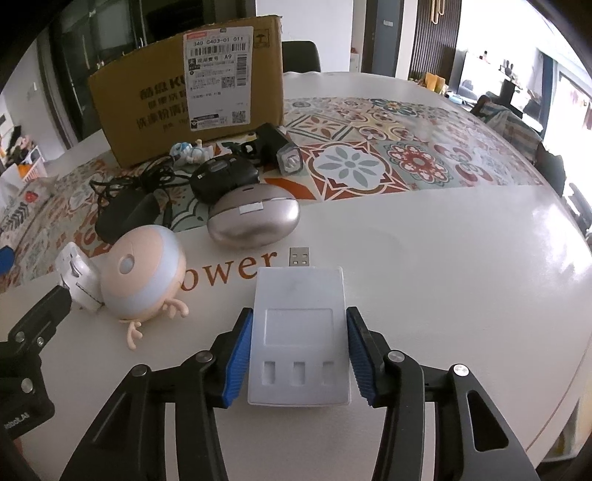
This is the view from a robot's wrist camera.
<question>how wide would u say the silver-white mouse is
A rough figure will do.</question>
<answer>61 mm</answer>
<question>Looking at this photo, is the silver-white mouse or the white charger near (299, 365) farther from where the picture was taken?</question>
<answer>the silver-white mouse</answer>
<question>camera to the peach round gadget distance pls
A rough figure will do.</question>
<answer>109 mm</answer>
